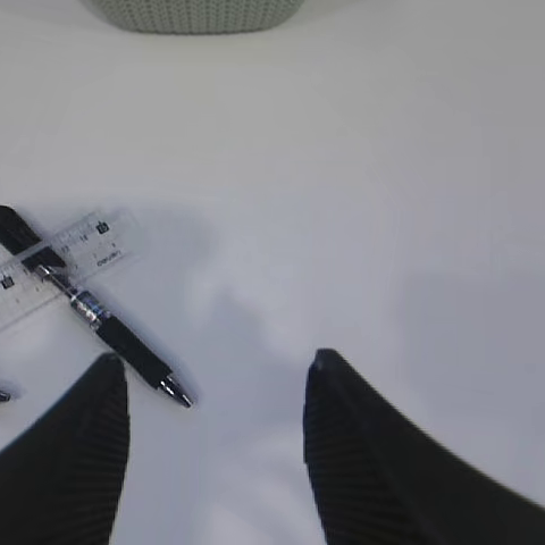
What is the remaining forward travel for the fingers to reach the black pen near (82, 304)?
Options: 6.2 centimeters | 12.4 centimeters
12.4 centimeters

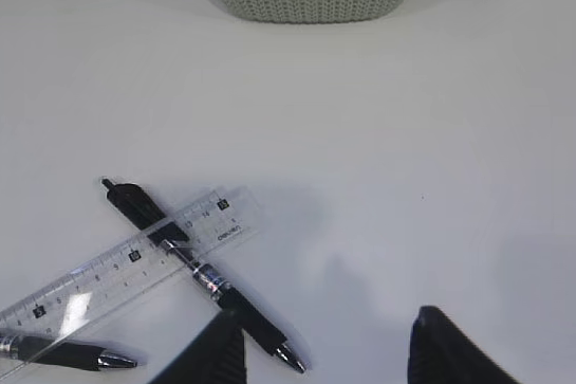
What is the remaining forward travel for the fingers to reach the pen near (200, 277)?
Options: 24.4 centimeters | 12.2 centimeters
12.2 centimeters

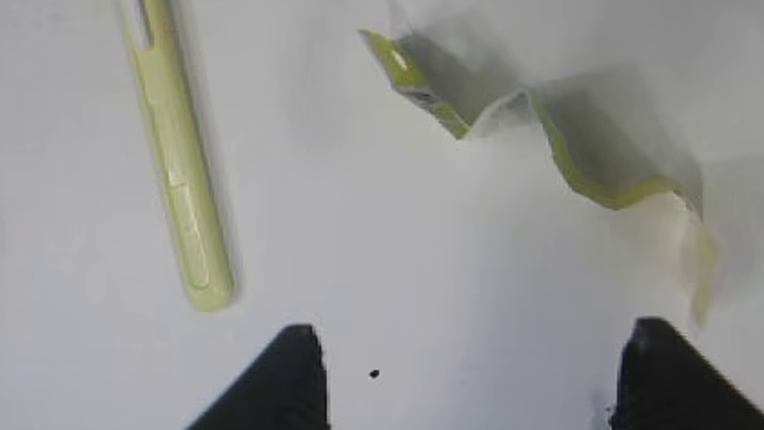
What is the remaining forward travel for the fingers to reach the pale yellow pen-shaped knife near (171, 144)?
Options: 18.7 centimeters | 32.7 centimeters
18.7 centimeters

